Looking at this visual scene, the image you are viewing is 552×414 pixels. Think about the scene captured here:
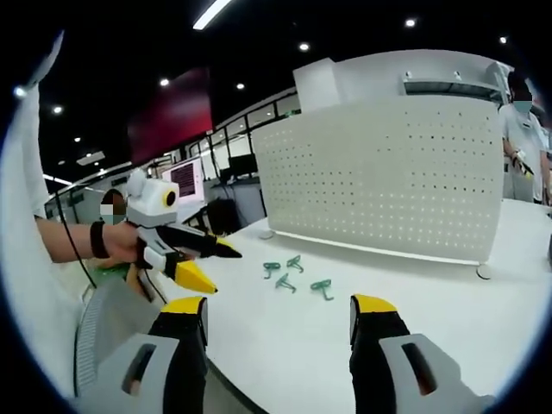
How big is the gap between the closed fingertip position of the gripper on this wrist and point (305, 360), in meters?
0.170

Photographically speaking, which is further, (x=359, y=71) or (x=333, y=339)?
(x=359, y=71)

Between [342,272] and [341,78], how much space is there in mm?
3028

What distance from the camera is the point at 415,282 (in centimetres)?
27.6

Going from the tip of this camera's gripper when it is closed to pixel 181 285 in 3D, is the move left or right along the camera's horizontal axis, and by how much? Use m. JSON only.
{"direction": "left", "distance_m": 0.113}

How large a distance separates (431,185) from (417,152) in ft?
0.251

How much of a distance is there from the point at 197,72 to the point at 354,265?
3.038 feet

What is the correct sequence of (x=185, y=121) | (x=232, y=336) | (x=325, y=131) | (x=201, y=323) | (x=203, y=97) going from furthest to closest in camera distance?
1. (x=185, y=121)
2. (x=203, y=97)
3. (x=325, y=131)
4. (x=232, y=336)
5. (x=201, y=323)

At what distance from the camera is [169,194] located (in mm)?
220

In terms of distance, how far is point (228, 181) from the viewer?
2.934 metres

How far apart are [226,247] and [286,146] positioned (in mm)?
349

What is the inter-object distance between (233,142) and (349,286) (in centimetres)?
540.2

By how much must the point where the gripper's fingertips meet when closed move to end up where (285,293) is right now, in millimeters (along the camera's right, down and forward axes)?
(3, 110, 222)

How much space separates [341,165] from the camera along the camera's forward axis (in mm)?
413

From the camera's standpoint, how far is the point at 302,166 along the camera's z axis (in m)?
0.491

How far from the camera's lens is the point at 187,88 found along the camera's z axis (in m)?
0.590

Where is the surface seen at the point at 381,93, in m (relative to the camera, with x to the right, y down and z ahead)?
(1.489, -1.738, 1.911)

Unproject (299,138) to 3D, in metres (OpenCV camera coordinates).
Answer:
(0.056, -0.202, 0.462)

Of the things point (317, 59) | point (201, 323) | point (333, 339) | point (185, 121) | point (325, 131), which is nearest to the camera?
point (201, 323)

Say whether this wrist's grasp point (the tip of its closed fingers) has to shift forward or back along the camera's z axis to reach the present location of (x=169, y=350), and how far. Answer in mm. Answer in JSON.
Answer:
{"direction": "back", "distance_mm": 84}

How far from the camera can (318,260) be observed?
1.471 feet

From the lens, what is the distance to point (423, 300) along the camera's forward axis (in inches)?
8.86

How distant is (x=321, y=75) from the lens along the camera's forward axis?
216.2cm

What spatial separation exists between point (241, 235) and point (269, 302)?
39.2 cm

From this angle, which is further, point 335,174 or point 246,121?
point 246,121

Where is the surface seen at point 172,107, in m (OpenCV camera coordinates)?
(-0.491, -0.487, 0.628)

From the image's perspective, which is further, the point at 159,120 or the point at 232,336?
the point at 159,120
